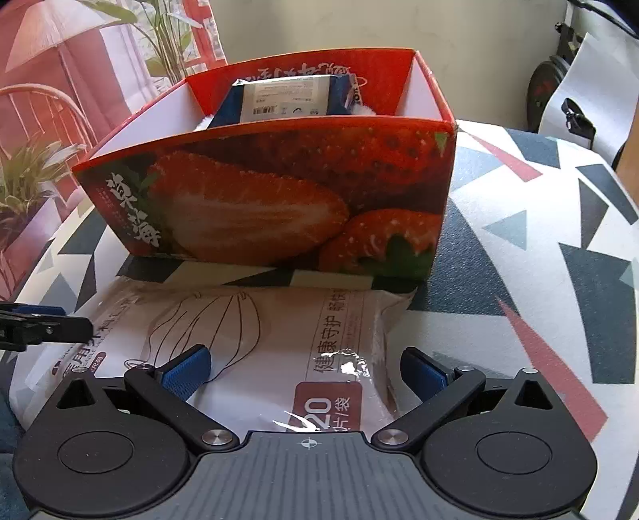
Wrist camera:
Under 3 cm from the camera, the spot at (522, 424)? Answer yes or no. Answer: no
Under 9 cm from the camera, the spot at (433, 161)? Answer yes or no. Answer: no
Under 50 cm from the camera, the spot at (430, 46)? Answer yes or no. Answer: no
